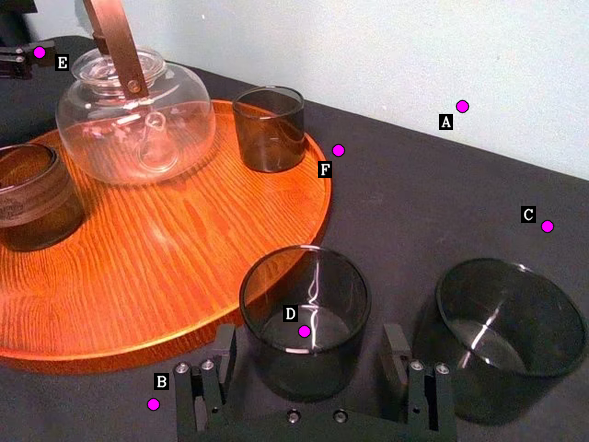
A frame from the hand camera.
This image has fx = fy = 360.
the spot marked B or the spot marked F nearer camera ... The spot marked B.
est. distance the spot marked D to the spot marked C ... 21 centimeters.
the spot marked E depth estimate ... 30 centimeters.
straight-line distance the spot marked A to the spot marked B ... 38 centimeters.
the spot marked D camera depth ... 23 centimeters.
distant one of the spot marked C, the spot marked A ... The spot marked A.
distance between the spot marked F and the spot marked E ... 28 centimeters.
